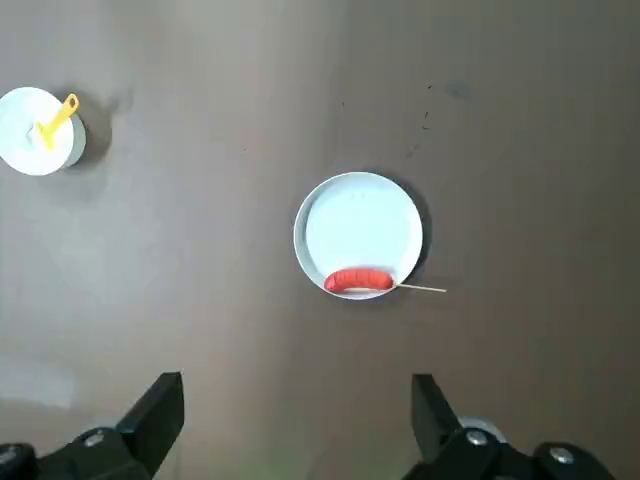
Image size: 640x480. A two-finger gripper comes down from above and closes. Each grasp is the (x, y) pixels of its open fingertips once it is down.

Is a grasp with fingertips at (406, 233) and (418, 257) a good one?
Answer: No

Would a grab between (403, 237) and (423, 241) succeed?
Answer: Yes

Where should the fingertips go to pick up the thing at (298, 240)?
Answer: [[357, 253], [373, 306]]

